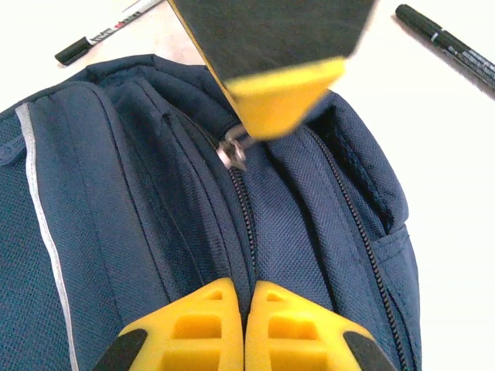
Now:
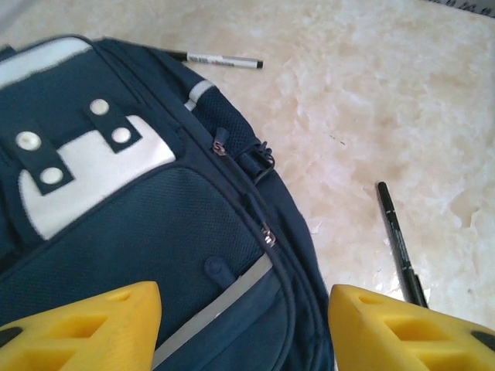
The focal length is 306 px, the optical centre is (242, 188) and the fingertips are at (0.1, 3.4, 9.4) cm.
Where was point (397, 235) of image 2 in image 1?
[471, 57]
